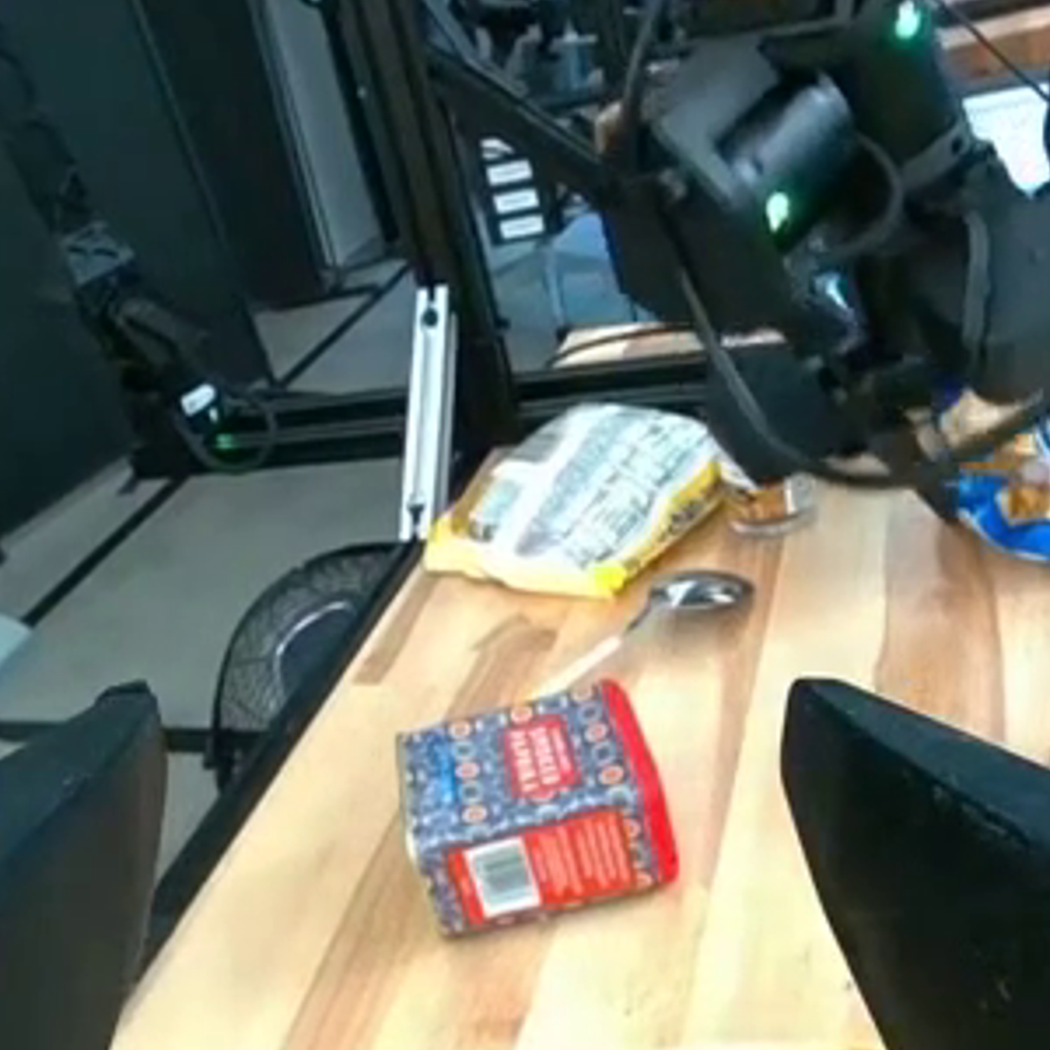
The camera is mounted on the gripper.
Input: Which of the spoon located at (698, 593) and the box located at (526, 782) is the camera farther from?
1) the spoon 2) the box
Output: 1
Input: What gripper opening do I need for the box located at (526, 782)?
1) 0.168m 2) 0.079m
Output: 2
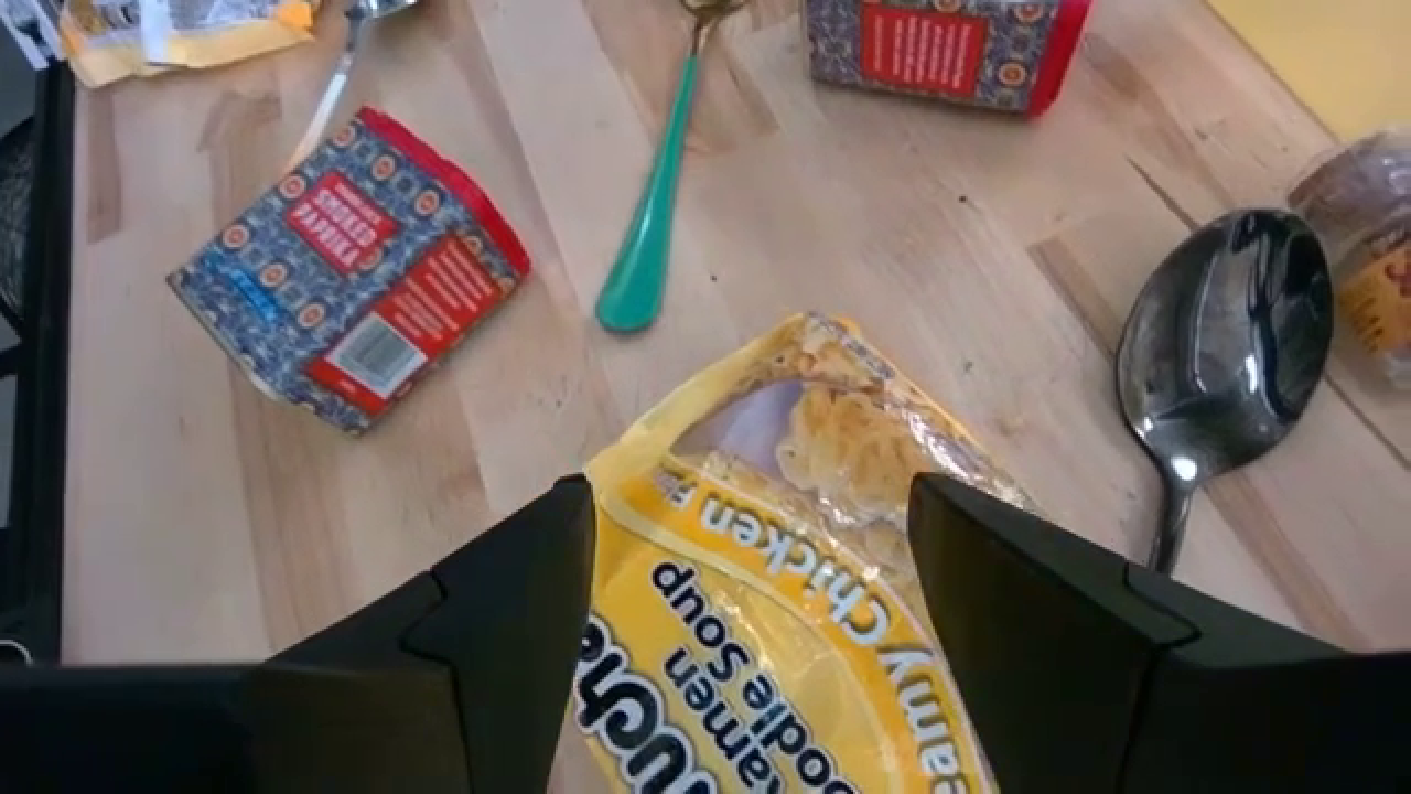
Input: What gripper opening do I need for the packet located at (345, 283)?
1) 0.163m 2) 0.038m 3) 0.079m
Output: 3
